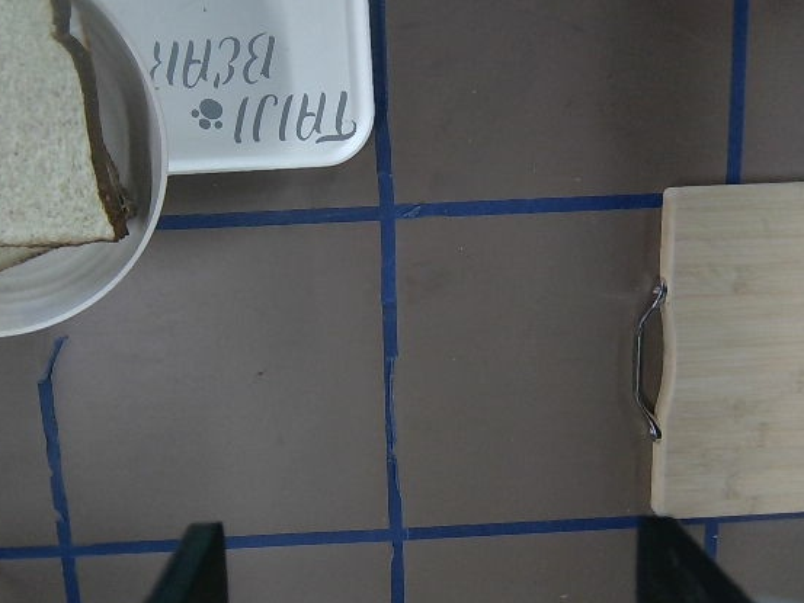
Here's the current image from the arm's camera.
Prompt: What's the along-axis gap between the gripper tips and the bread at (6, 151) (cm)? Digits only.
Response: 14

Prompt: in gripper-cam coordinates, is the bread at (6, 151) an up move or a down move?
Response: up

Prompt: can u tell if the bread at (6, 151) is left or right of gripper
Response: left

